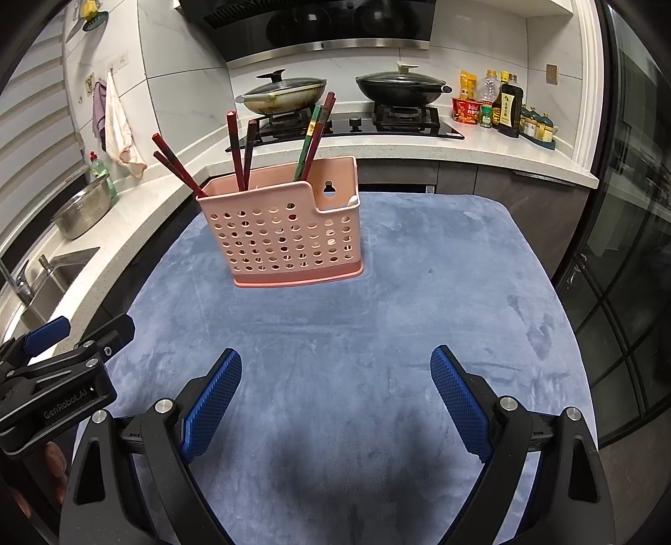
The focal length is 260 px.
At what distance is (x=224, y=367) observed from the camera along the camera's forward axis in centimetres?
10.2

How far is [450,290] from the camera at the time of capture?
1.035 feet

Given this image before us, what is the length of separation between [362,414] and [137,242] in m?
0.54

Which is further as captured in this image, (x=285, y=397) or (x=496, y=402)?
(x=285, y=397)

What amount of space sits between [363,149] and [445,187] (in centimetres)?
26.3

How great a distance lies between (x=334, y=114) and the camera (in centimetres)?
98.1

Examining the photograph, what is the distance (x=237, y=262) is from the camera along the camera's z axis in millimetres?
327

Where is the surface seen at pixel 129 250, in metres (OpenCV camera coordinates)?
(-0.429, -0.065, 0.408)

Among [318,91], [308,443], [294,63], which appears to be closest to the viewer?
[308,443]

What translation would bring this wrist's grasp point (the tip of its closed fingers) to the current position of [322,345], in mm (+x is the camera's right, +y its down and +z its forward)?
(-17, 33, 153)

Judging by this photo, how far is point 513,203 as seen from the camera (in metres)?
0.66

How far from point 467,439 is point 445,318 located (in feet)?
0.75

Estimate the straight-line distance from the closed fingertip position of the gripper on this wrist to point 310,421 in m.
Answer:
0.14

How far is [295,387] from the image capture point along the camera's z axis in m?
0.25

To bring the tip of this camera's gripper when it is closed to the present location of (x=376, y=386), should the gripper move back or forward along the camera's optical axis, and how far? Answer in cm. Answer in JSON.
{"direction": "forward", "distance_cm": 11.3}

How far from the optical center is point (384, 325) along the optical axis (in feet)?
0.95

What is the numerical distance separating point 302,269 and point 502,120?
3.289 feet

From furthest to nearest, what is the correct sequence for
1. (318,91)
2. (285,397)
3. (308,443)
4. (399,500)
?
(318,91) > (285,397) > (308,443) > (399,500)

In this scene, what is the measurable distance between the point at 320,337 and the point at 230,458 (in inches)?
6.64

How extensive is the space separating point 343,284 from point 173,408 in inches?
11.16

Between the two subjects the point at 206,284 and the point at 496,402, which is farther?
the point at 206,284

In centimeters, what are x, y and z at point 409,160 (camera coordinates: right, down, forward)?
(19.4, -32.6, 62.6)

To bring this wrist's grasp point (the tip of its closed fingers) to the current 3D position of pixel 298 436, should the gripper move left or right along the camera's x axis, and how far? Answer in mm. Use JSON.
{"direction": "left", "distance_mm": 37}

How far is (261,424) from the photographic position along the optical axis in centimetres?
22.2

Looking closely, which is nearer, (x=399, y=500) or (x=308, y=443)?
(x=399, y=500)

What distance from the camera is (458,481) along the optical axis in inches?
6.36

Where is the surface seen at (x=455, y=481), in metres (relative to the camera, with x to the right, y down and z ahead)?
(0.105, 0.178, 0.163)
